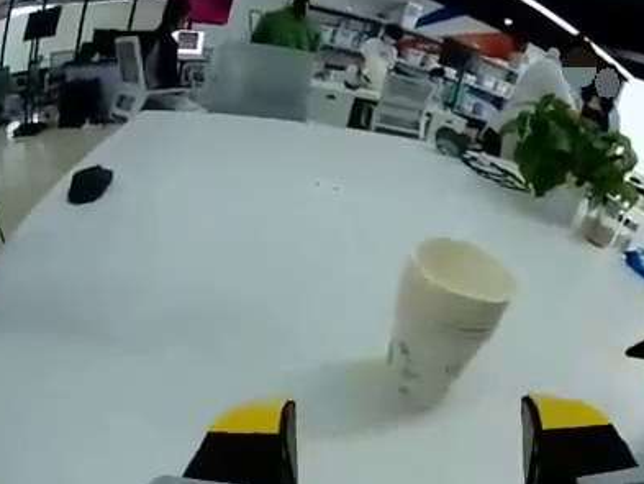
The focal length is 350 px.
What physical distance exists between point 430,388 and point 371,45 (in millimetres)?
4125

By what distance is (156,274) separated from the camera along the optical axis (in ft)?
1.113

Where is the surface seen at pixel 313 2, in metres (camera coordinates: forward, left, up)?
(3.966, 0.316, 3.260)

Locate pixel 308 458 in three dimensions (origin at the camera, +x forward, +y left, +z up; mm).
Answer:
(200, 17, -143)

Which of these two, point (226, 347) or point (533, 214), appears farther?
point (533, 214)

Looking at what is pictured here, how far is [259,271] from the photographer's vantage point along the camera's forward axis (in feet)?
1.236

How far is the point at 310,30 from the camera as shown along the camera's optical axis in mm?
2041

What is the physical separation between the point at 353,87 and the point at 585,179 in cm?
275.9

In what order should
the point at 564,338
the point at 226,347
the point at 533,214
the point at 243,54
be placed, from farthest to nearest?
1. the point at 243,54
2. the point at 533,214
3. the point at 564,338
4. the point at 226,347

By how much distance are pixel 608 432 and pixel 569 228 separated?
0.842m

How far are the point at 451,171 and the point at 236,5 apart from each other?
436.6cm

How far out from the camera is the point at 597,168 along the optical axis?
0.594 metres

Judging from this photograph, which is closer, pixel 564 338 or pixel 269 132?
pixel 564 338

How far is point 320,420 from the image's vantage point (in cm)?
22.8

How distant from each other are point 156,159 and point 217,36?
4.241 m

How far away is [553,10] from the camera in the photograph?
299.2cm

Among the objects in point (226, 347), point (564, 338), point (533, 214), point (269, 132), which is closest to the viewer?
point (226, 347)

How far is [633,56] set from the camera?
2950 millimetres

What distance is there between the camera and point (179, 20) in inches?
67.25

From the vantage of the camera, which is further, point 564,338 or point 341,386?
point 564,338

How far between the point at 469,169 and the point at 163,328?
3.268 feet

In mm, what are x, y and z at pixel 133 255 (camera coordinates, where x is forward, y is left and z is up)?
(359, 222, -15)

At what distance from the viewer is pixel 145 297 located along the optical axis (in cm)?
30.7
